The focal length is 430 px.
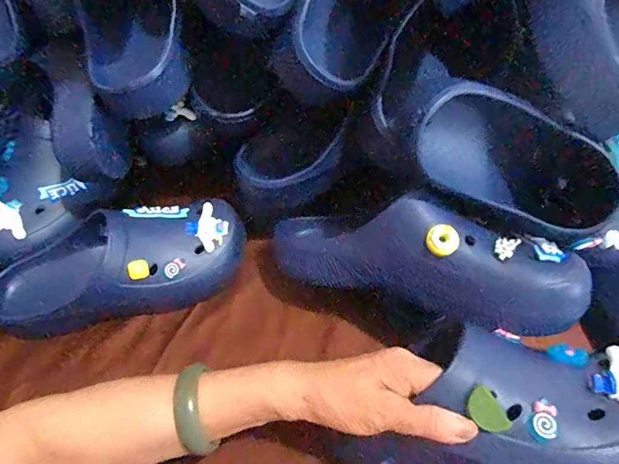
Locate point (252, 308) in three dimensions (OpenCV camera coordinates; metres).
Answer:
(-0.062, 0.082, 0.463)

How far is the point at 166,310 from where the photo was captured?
1.504 ft

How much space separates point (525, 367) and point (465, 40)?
0.890 ft

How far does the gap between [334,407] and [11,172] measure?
444 mm

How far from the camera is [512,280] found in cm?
33.1

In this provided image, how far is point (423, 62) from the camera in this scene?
38.8 cm

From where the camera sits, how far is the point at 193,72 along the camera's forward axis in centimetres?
43.6

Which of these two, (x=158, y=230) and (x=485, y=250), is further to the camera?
(x=158, y=230)

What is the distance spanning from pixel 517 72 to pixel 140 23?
1.160 ft

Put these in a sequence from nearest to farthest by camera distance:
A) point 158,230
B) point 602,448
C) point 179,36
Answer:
point 602,448 < point 179,36 < point 158,230

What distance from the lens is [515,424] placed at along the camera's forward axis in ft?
0.915

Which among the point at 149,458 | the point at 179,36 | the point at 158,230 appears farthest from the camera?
the point at 158,230

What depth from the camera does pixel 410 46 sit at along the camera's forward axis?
15.23 inches

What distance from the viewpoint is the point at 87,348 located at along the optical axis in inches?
17.37

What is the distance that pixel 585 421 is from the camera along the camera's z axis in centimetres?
27.6

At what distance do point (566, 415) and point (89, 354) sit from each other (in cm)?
42.1

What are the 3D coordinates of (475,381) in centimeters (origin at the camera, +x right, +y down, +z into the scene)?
(11.1, 10.1, 29.2)

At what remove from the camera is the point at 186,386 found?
32.7 centimetres

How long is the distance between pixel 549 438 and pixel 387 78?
308 mm

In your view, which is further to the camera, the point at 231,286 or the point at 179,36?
the point at 231,286

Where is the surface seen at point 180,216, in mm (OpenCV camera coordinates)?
(-139, -17, 464)

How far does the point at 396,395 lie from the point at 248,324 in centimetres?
20.9

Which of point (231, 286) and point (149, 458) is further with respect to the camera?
point (231, 286)
